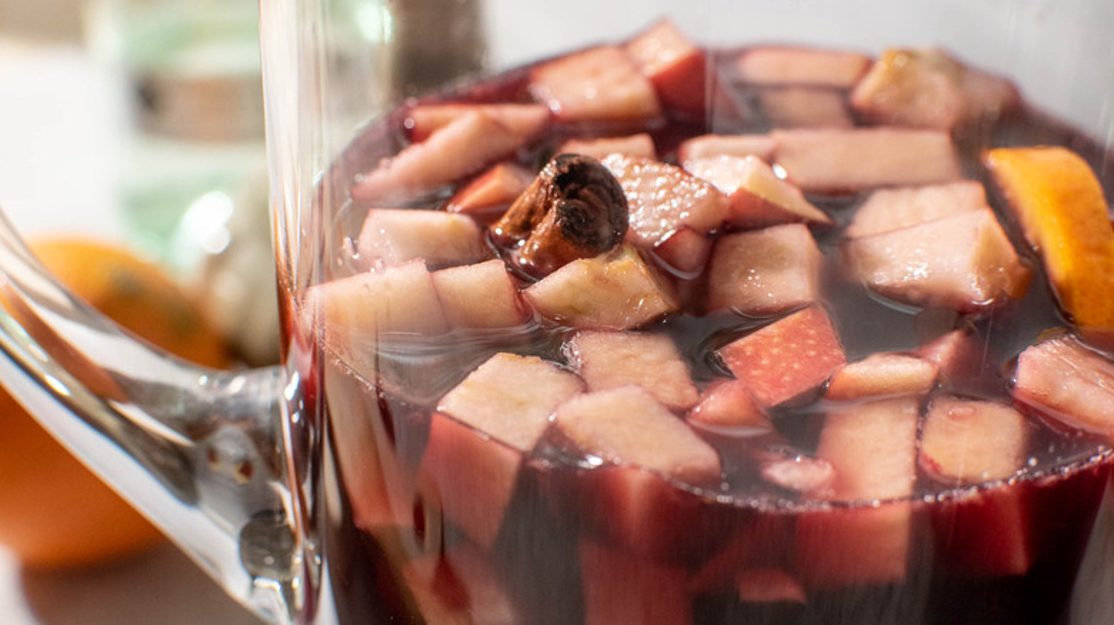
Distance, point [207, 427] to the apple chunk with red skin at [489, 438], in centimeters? ~7.0cm
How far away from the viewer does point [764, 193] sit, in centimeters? ~27.0cm
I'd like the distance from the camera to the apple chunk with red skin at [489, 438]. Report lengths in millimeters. ~231mm
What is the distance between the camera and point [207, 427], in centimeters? ~28.4cm
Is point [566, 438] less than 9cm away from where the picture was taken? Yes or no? no
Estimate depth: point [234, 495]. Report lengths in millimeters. ~285mm
